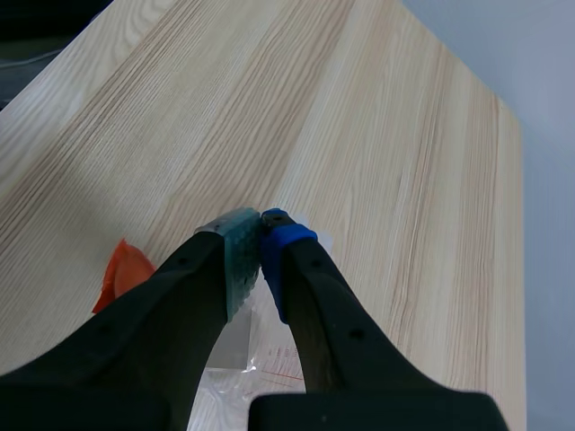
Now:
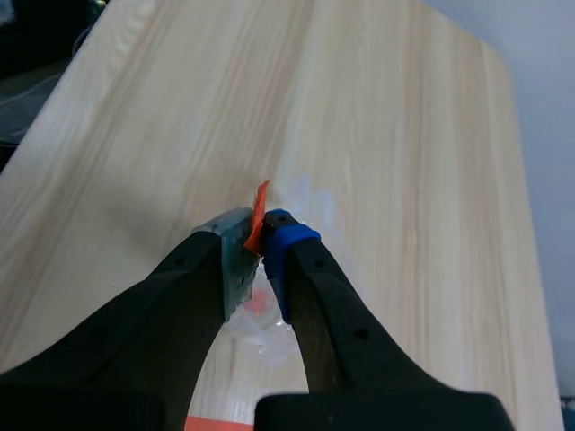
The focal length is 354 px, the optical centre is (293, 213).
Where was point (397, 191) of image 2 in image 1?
[395, 239]
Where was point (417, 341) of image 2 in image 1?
hidden
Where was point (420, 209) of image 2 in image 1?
[415, 262]
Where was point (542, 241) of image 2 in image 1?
[526, 306]
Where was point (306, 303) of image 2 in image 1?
on the gripper
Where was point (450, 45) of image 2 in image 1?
[469, 96]
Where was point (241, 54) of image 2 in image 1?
[257, 67]
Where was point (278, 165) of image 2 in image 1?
[275, 192]
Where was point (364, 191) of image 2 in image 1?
[361, 234]
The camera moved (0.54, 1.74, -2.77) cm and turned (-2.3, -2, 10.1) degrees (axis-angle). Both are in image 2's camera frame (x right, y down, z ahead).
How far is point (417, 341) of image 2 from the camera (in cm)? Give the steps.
Match in image 1: hidden, so can't triangulate
Depth ≈ 35.1 cm
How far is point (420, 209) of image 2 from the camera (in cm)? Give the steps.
Match in image 1: (415, 262)
Lens distortion: small
Corrected for the turn = (415, 262) rotated by (2.3, 2, -10.1) degrees = (434, 225)
Disparity in y = 225 - 209 = 16 px
Pixels from centre = 225 - 213 = 12 px
Depth = (focal length × move down - pixels from centre × move ahead) / disparity = (354 × 1.74 - 12 × (-2.77)) / 16 = (615.96 - (-33.24)) / 16 = 649.2 / 16 = 40.6 cm
